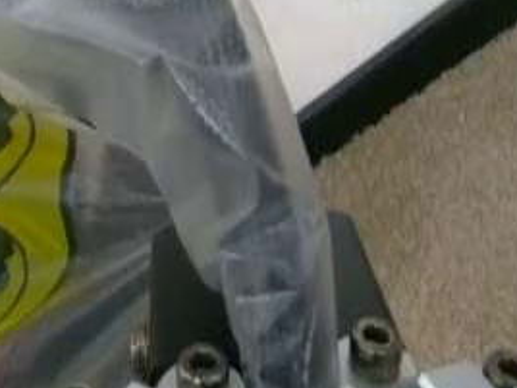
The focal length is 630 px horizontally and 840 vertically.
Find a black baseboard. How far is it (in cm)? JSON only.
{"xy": [485, 8], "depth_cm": 54.2}
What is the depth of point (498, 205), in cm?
47.7
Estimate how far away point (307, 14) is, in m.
0.498
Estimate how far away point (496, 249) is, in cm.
46.1
